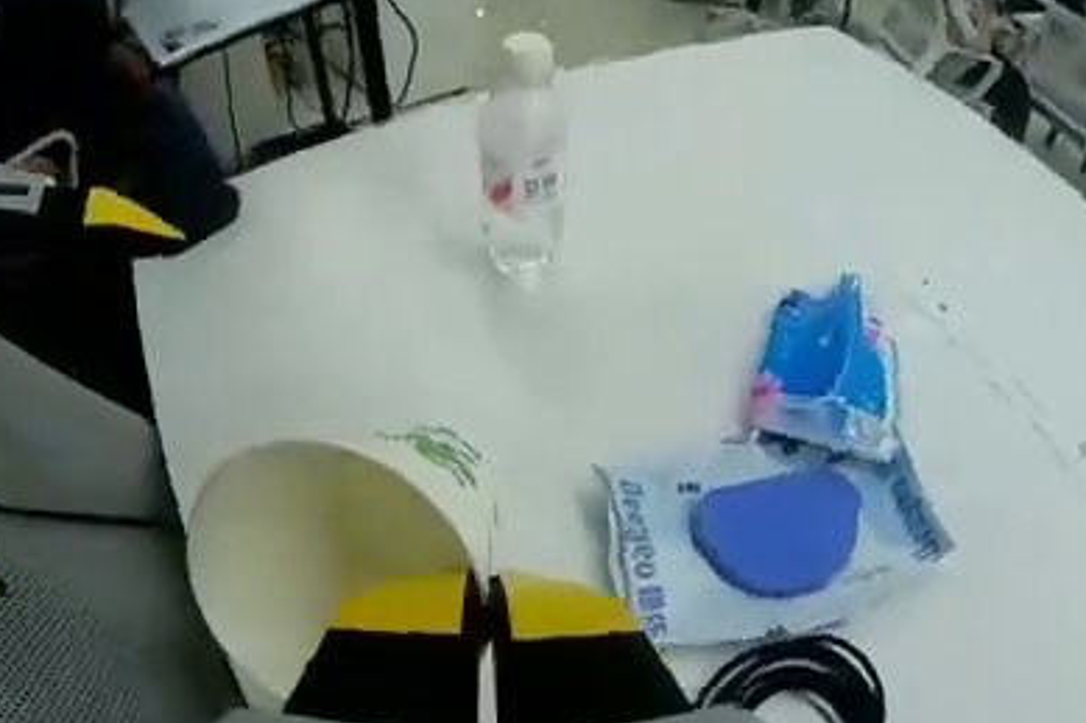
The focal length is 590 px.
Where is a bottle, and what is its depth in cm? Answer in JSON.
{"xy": [520, 132], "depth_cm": 35.5}
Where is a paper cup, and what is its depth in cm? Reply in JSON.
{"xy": [297, 523], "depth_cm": 12.0}
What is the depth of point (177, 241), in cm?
22.6
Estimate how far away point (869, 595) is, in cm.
25.1
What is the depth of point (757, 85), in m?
0.682
